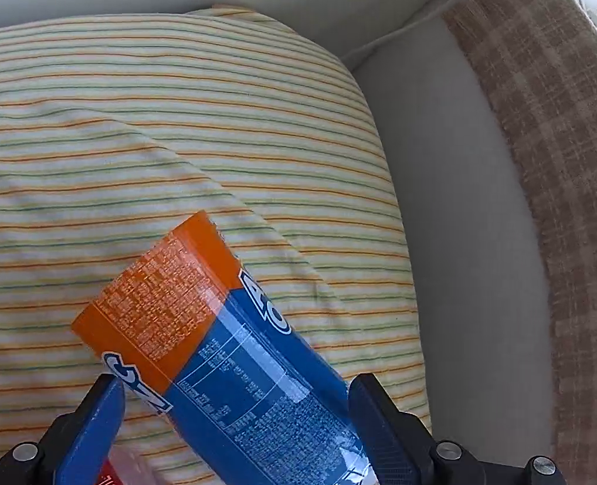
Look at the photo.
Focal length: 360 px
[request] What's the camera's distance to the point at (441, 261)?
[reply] 327 millimetres.
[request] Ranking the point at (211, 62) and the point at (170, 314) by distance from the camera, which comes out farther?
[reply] The point at (211, 62).
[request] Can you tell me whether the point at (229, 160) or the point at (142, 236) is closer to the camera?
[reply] The point at (142, 236).
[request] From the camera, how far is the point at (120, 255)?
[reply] 146 millimetres.
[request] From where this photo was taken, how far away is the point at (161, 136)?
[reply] 172 millimetres.
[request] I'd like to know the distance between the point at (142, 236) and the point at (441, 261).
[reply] 271 millimetres.
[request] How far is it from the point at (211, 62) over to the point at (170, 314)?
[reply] 170 millimetres.
